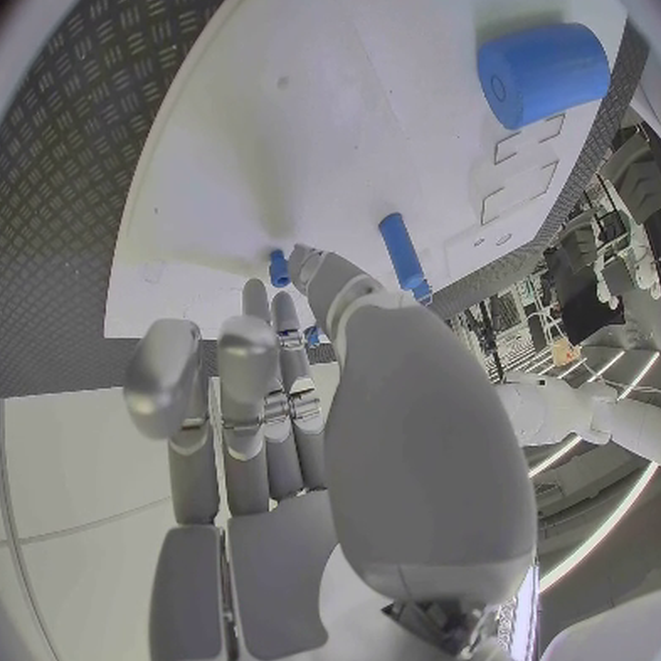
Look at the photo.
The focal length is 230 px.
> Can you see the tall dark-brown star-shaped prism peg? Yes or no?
no
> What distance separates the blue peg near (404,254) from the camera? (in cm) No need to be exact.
13 cm
